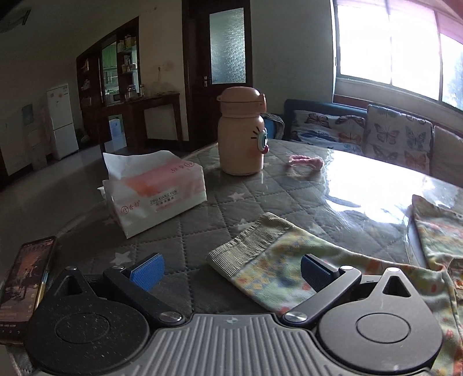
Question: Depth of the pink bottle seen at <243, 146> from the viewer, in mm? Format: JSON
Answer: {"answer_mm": 348}

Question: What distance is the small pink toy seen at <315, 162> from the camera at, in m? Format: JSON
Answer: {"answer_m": 0.382}

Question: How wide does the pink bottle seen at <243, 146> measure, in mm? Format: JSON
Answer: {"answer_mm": 82}

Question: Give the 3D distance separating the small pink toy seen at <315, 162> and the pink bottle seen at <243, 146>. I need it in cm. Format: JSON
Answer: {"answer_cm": 14.5}

